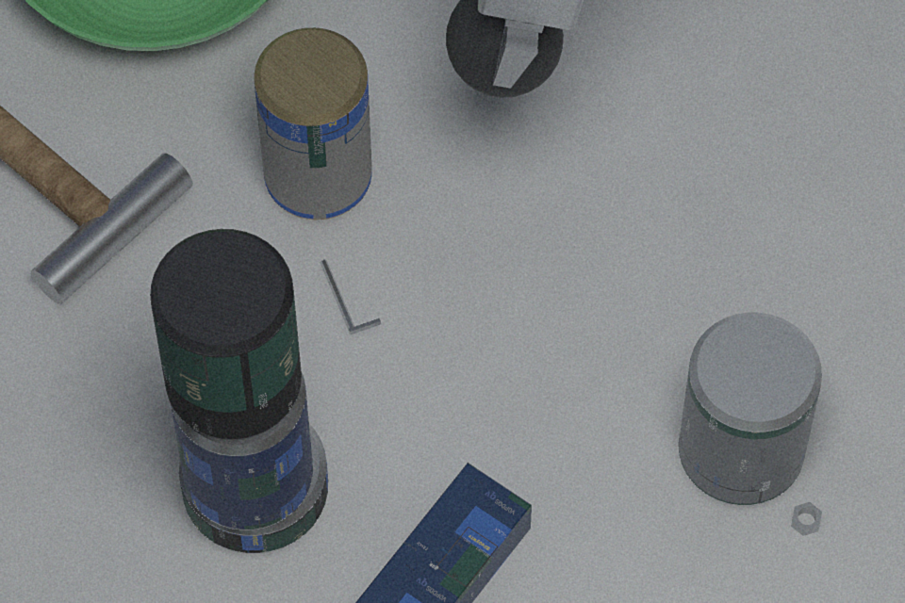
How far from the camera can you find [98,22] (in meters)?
2.090

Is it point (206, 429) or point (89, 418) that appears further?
point (89, 418)

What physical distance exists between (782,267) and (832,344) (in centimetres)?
5.9

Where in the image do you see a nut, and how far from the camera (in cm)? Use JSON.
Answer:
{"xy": [810, 511], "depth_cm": 194.7}

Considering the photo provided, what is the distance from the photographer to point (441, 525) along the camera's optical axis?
1.909 metres

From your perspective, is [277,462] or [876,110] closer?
[277,462]

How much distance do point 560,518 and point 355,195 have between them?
239 mm

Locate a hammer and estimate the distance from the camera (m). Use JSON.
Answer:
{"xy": [88, 206], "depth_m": 2.016}

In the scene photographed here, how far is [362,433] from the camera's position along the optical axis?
1975mm

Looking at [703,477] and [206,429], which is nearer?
[206,429]

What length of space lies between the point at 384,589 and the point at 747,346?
0.805 feet

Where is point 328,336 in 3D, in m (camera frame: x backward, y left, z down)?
(-2.004, 0.074, 0.021)

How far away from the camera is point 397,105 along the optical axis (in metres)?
2.077

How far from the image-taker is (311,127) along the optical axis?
193.7 centimetres

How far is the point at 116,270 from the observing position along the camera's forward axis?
79.69 inches

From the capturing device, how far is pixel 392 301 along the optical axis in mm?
2015

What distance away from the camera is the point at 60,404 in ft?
6.507

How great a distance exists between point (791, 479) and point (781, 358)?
0.100 metres

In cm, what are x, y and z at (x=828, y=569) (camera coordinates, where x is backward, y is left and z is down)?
(-193.5, -21.6, 15.4)
